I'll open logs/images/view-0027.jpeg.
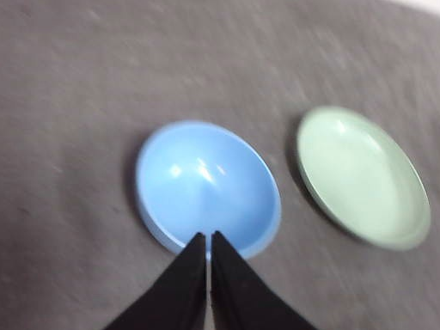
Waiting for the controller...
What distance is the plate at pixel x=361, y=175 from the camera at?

20.8 inches

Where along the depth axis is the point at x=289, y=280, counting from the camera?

15.5 inches

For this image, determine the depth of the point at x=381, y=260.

18.3 inches

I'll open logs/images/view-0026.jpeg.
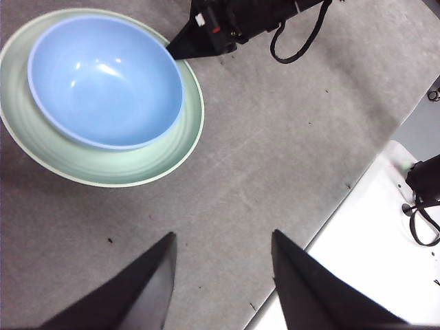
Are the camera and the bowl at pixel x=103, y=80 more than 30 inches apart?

no

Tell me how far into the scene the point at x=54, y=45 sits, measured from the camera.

11.5 inches

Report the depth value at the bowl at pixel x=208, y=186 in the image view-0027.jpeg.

15.7 inches

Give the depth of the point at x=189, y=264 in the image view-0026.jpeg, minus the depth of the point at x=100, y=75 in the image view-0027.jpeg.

-4.1 inches

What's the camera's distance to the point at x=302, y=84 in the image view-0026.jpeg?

19.2 inches

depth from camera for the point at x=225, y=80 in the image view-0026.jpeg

16.9 inches

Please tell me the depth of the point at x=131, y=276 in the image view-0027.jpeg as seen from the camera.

12.9 inches

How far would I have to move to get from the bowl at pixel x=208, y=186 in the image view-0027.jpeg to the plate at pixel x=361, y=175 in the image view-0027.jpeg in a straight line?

9.4 inches

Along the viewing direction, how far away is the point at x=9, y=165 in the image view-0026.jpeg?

11.4 inches

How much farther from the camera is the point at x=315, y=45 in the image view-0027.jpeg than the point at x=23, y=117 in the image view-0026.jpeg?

15.5 inches

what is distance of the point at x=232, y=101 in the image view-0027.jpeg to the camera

19.6 inches

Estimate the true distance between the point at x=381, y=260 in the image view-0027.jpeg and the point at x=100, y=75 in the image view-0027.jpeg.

15.1 inches

